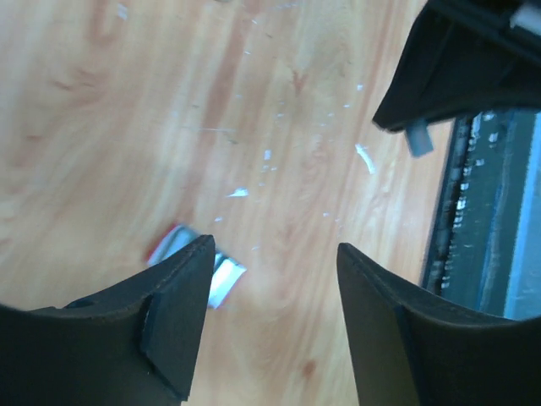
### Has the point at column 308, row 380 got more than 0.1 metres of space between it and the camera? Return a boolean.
True

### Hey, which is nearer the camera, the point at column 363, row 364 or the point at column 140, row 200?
The point at column 363, row 364.

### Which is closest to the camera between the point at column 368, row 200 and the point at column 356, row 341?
The nearer one is the point at column 356, row 341.

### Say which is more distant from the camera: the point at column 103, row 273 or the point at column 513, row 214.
The more distant is the point at column 513, row 214.

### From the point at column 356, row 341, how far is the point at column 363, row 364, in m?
Around 0.010 metres, point to point.

